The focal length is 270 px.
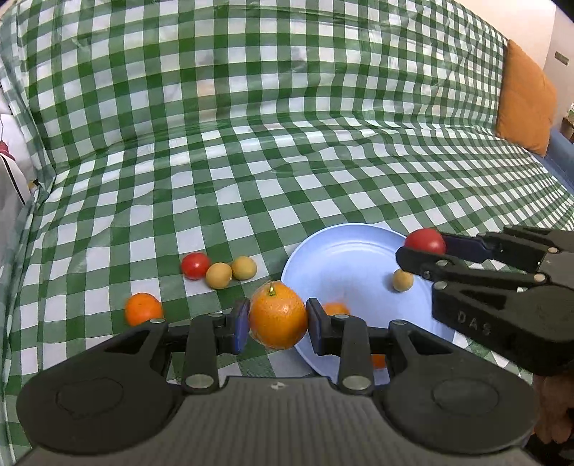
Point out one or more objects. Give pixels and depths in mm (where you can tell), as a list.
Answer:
- orange cushion (526, 99)
- glossy red cherry tomato (426, 241): 175 mm
- pale blue round plate (344, 251): 316 mm
- orange fruit (335, 308)
- loose orange mandarin (142, 309): 224 mm
- green-and-white checked cloth (251, 161): 427 mm

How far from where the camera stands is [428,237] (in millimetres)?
177

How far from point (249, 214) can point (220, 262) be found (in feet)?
0.260

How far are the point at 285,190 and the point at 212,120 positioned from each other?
0.752 ft

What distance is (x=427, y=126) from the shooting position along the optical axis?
0.595 m

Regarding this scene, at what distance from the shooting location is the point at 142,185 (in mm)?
372

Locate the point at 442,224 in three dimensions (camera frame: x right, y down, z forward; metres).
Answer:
(0.267, -0.024, 0.380)

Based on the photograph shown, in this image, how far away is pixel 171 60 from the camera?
0.364 metres

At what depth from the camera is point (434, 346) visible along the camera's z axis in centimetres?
7.3

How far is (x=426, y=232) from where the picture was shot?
0.182 metres

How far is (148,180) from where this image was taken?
38.0cm

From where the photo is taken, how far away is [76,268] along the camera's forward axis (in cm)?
26.3

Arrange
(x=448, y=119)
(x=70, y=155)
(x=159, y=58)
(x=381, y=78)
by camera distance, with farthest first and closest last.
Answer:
(x=448, y=119), (x=381, y=78), (x=70, y=155), (x=159, y=58)

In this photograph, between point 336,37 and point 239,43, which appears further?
point 336,37

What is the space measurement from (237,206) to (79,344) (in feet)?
0.873

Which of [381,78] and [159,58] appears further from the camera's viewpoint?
[381,78]

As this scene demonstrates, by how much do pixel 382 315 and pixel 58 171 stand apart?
23.75 inches

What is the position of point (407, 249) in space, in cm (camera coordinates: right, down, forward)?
(9.1, 0.7, 17.6)
